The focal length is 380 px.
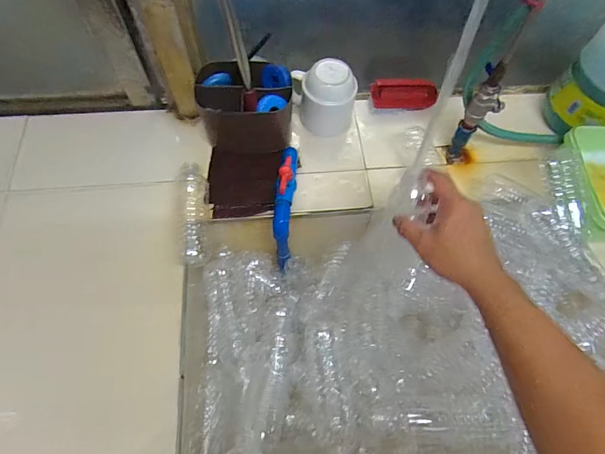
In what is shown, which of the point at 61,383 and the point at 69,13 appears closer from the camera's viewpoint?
the point at 69,13

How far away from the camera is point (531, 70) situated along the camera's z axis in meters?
0.72

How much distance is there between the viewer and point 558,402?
0.980 feet

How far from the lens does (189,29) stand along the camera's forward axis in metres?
0.59

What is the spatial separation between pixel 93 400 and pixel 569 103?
107.5cm

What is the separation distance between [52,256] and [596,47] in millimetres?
1033

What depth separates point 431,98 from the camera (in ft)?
2.38

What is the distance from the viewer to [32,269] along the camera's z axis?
66.7 centimetres

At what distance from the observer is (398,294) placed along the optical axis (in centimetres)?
62.6

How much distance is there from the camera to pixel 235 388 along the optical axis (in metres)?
0.56

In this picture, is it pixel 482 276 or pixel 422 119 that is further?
pixel 422 119

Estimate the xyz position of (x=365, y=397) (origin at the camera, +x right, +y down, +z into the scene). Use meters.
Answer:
(0.089, 0.242, 0.531)

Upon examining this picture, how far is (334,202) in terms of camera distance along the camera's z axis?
25.42 inches

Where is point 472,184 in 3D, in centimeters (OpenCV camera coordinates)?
(30.2, -7.6, 66.1)

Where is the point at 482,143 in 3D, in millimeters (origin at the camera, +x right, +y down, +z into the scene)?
(362, -167, 749)

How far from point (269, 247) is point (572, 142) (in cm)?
56.0

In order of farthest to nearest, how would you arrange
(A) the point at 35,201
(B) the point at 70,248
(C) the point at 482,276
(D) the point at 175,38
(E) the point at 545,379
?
(B) the point at 70,248 → (A) the point at 35,201 → (D) the point at 175,38 → (C) the point at 482,276 → (E) the point at 545,379

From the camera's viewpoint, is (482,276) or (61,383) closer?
(482,276)

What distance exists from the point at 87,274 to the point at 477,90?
795 mm

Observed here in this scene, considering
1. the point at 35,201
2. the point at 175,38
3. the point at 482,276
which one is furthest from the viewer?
the point at 35,201

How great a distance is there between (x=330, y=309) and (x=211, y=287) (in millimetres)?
210

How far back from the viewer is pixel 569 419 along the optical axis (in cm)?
29.2

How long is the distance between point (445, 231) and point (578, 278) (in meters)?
0.34
